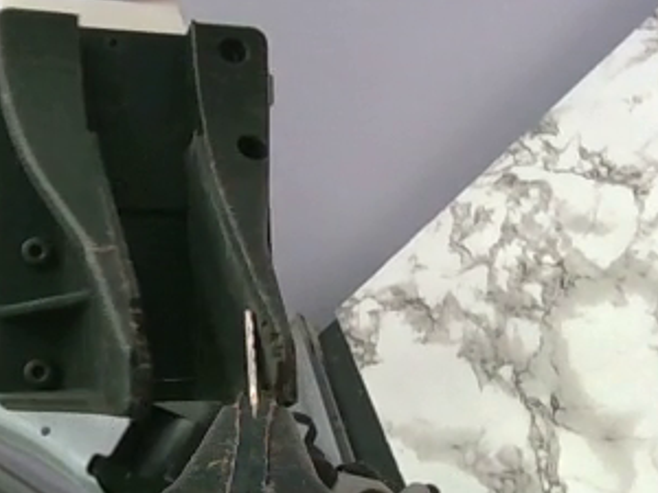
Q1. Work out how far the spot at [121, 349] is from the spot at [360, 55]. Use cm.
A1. 58 centimetres

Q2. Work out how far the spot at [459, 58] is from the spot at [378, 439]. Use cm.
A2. 33 centimetres

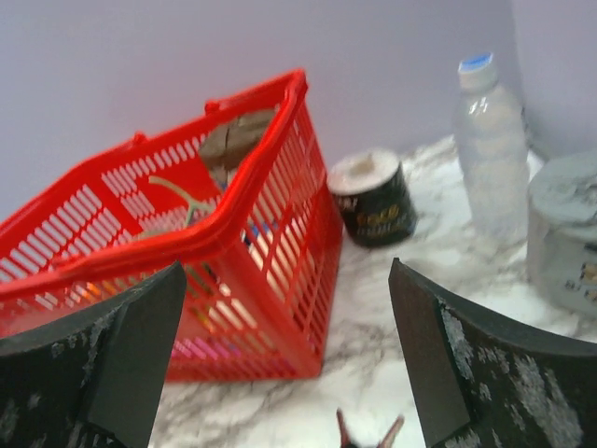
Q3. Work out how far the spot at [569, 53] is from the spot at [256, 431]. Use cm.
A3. 56 centimetres

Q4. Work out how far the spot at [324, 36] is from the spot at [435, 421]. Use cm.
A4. 57 centimetres

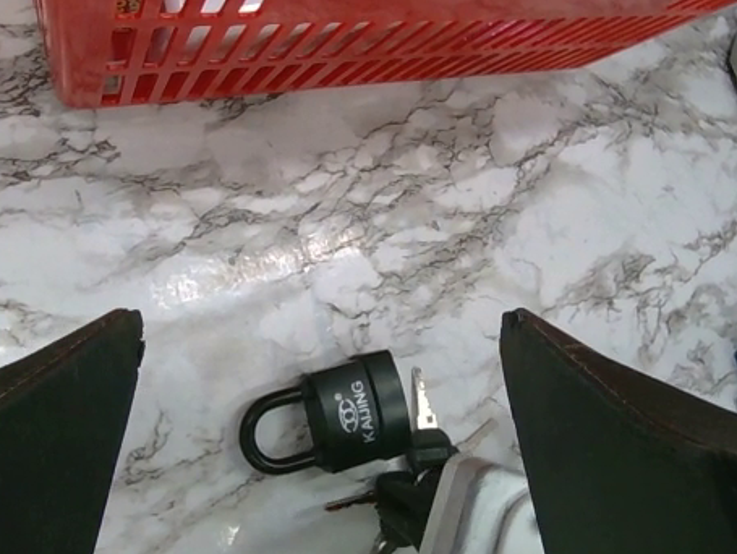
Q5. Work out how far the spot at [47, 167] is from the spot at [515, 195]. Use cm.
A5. 30 centimetres

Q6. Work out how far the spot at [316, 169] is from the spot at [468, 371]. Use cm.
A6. 16 centimetres

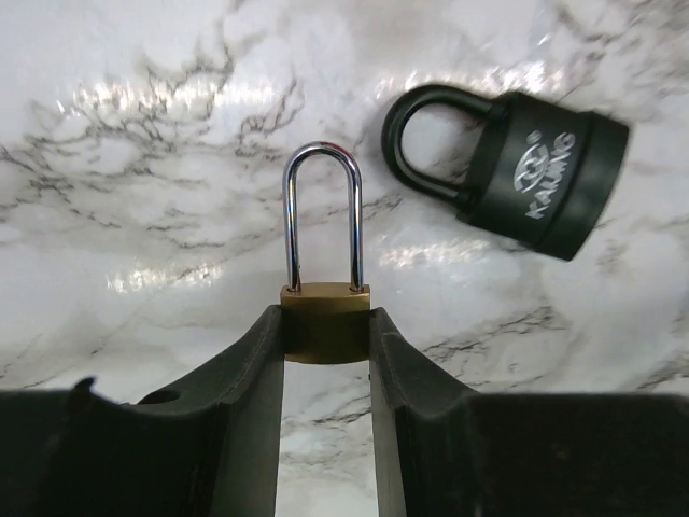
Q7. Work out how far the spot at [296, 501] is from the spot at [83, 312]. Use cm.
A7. 14 centimetres

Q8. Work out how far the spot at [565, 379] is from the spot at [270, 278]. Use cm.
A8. 16 centimetres

